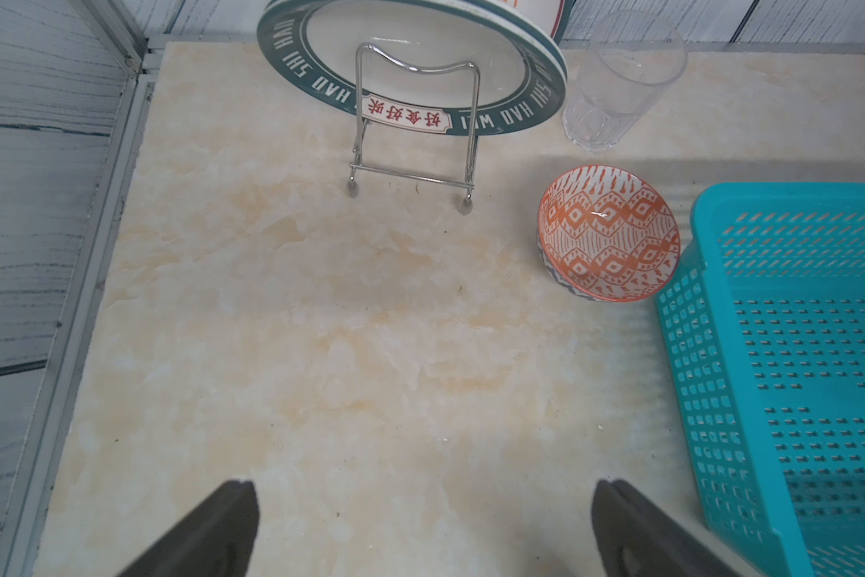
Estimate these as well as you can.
fingers to the turquoise basket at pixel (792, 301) forward along the gripper's axis	23.4 centimeters
the orange-patterned bowl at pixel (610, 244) horizontal side vs hand	right
the turquoise basket left or right of hand	right
approach-axis distance from fingertips to the orange-patterned bowl	25.5 centimeters
